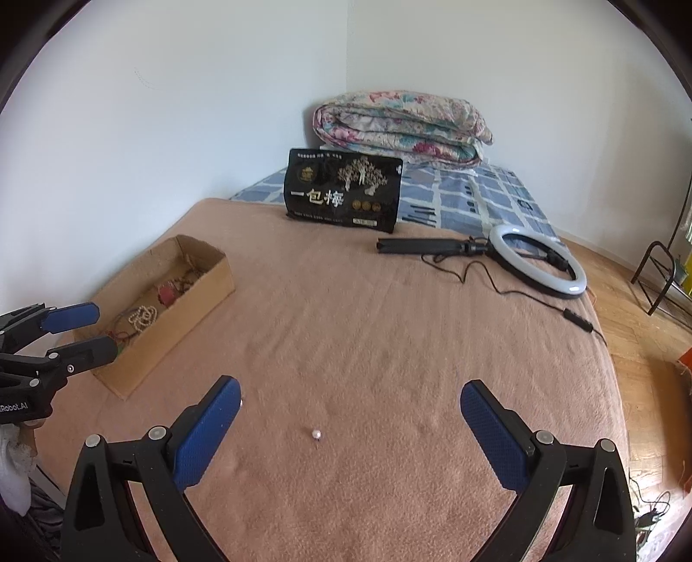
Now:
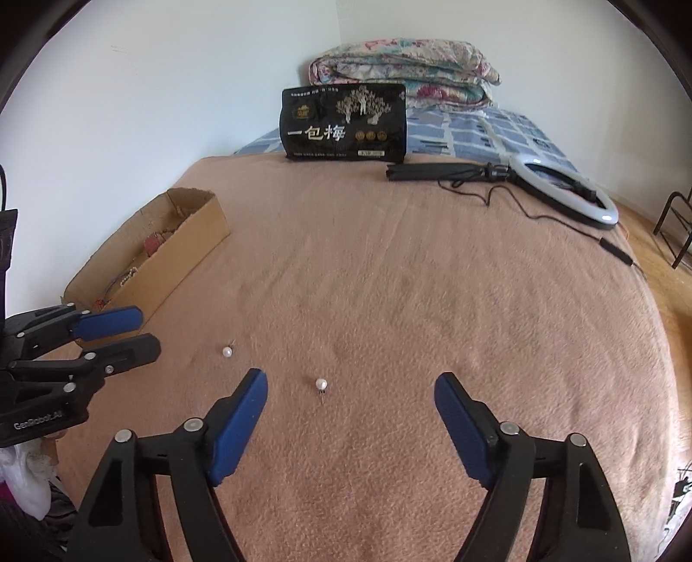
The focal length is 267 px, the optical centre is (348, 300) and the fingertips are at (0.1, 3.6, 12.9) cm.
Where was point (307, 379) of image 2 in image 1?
[305, 430]
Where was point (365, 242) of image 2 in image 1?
[354, 316]
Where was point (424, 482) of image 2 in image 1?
[392, 508]
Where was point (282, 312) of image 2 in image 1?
[284, 373]
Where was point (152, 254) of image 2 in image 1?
[169, 306]
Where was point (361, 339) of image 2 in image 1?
[348, 400]
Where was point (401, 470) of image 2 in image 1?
[375, 499]
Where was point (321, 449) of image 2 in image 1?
[316, 482]
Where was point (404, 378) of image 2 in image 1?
[379, 432]
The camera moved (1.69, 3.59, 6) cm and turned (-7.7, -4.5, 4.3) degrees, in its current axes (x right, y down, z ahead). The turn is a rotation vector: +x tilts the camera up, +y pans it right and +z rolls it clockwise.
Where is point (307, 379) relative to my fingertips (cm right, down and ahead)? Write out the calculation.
Match in image 1: (305, 430)
Lens distortion: too large to triangulate
Estimated depth ≈ 19.6 cm
Right of the camera ≈ -3.1 cm
Down from the camera ≈ 6.1 cm
Offset = (right, down, depth) - fingertips = (-3.1, 6.1, 19.6) - (0.1, 3.6, 12.9) = (-3.2, 2.5, 6.7) cm
Between the fingers? no
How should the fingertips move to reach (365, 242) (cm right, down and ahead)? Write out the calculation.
Match in image 1: (354, 316)
Lens distortion: small
Without the rotation = (354, 316) rotated by (7.7, 4.5, -4.3) degrees = (375, 279)
Disparity in y = 279 - 242 = 37 px
Pixels from centre = 279 - 300 = -21 px
Depth = (focal length * move down - pixels from centre * move ahead) / disparity = (267 * 3.59 - (-21) * 6) / 37 = (958.53 - (-126)) / 37 = 1084.53 / 37 = 29.3 cm
Right of the camera = (x - centre x) * depth / focal length = (365 - 348) * 29.3 / 267 = 1.9 cm
Down from the camera = (y - centre y) * depth / focal length = (242 - 300) * 29.3 / 267 = -6.4 cm
Offset = (right, down, depth) - fingertips = (1.9, -6.4, 29.3) - (0.1, 3.6, 12.9) = (1.8, -10.0, 16.4) cm
Between the fingers? no
